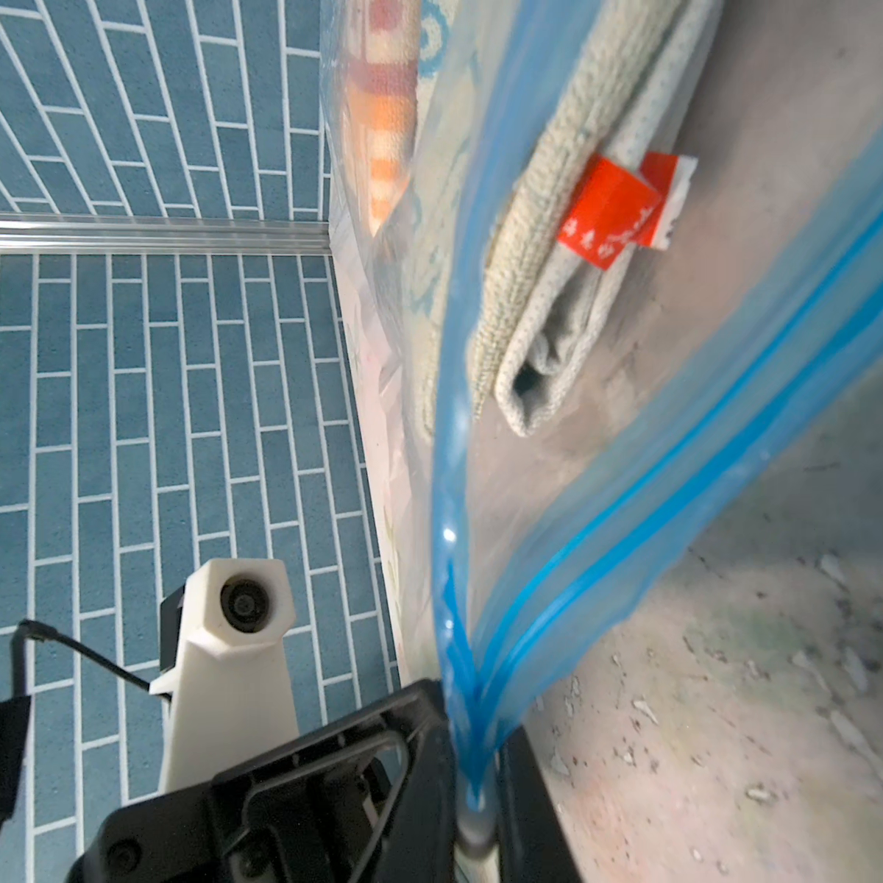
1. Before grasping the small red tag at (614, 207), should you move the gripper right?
Yes
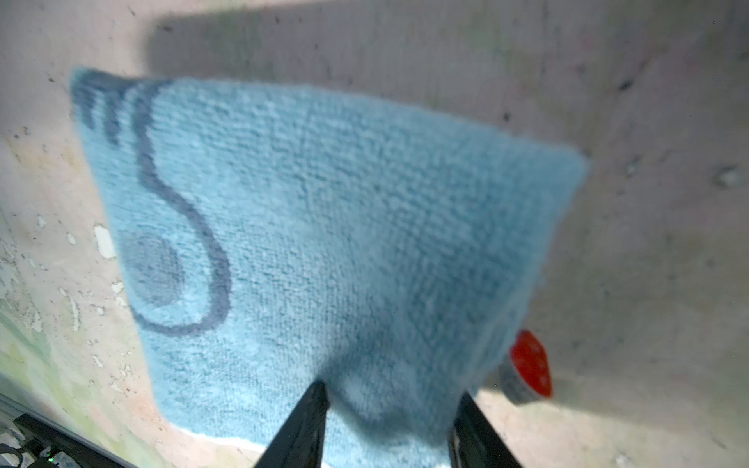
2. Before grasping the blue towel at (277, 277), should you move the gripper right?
No
